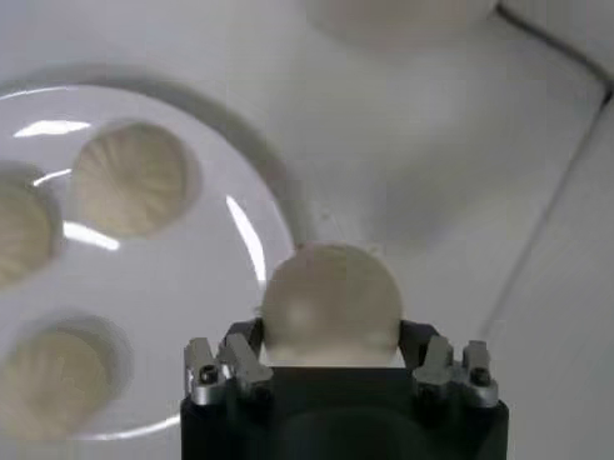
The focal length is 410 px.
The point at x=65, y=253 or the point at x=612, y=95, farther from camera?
The point at x=612, y=95.
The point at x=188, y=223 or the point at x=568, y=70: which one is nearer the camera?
The point at x=188, y=223.
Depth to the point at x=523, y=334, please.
~46.3 centimeters.
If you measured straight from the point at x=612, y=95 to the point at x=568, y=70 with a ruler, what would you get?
~6.4 centimeters.
